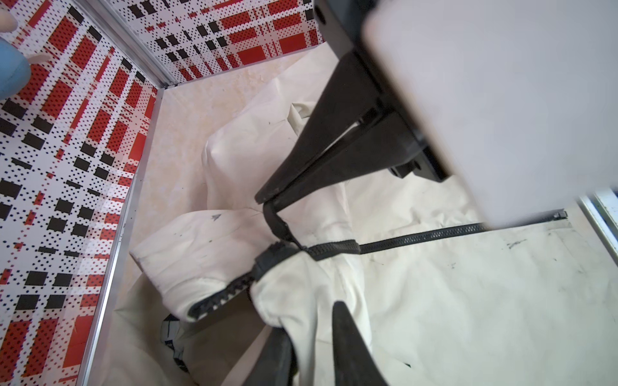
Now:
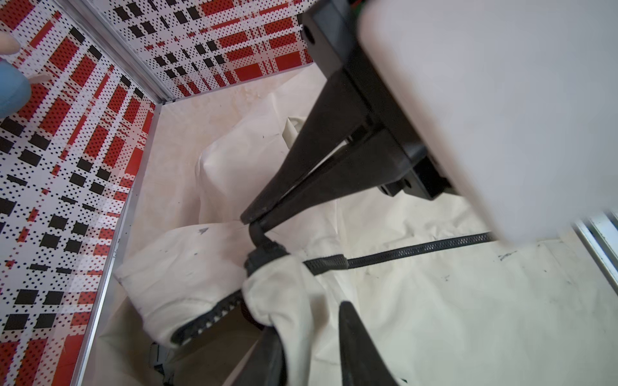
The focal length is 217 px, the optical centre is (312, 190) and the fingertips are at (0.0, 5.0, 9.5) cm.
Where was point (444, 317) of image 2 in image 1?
[450, 305]
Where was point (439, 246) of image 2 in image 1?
[446, 233]
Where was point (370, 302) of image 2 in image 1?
[375, 288]
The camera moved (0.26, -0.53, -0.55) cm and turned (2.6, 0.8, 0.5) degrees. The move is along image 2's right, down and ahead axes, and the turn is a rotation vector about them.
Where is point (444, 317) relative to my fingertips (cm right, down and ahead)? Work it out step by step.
In image 1: (450, 305)
Lens distortion: small
Without the rotation = (450, 305) rotated by (-2.6, -0.8, -0.5) degrees = (450, 316)
Disparity in x = 450 − 444 = 6 px, too small to triangulate
Depth ≈ 26.3 cm
Right of the camera ≈ 16.1 cm
Down from the camera ≈ 14.5 cm
From the fingertips = (right, down, depth) − fingertips = (16.1, 14.5, 26.3) − (0.0, 5.0, 9.5) = (16.1, 9.5, 16.8) cm
Between the fingers? no
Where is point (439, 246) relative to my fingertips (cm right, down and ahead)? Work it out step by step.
In image 1: (446, 233)
Lens distortion: small
Without the rotation = (446, 233) rotated by (-2.6, -0.8, -0.5) degrees = (444, 242)
Disparity in x = 444 − 439 = 5 px, too small to triangulate
Depth ≈ 29.4 cm
Right of the camera ≈ 17.2 cm
Down from the camera ≈ 7.0 cm
From the fingertips = (right, down, depth) − fingertips = (17.2, 7.0, 29.4) − (0.0, 5.0, 9.5) = (17.2, 2.0, 19.9) cm
Between the fingers? no
